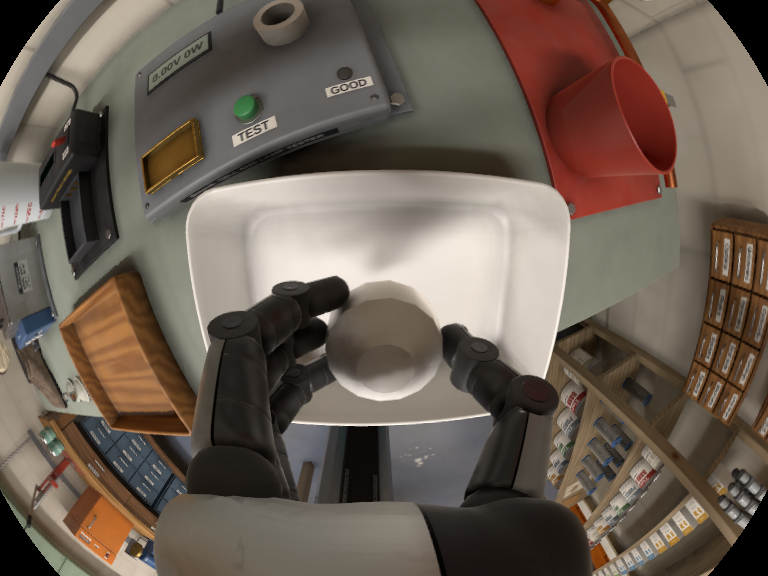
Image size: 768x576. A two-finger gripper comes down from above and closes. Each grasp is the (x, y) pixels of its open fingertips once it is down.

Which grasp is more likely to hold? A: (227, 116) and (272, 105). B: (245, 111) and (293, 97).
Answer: A

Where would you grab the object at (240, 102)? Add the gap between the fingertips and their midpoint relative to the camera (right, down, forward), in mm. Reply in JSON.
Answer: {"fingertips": [[233, 128], [266, 91]], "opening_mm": 44, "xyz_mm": [-118, -157, 171]}

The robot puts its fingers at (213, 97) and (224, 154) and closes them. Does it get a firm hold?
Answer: No

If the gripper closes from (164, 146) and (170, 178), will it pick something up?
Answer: No

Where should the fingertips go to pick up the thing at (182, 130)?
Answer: [[167, 127], [176, 193]]

